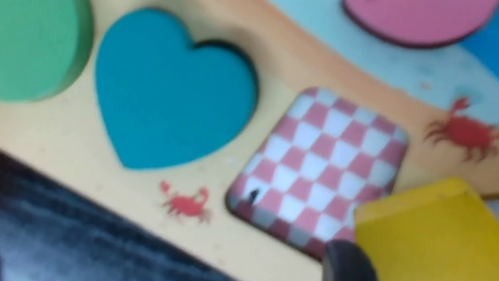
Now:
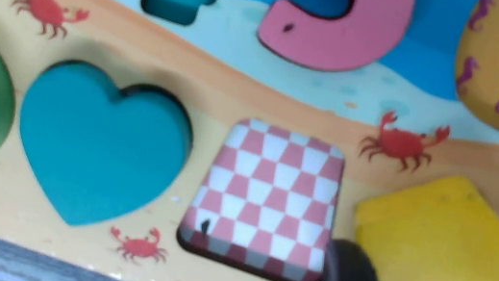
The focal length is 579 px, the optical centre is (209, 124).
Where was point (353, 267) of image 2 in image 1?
on the gripper
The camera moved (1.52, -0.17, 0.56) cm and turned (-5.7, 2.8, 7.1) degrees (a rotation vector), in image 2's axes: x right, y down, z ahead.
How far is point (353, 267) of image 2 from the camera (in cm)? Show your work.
In image 1: it moves with the camera, so can't triangulate
Depth by eye ≈ 9.9 cm
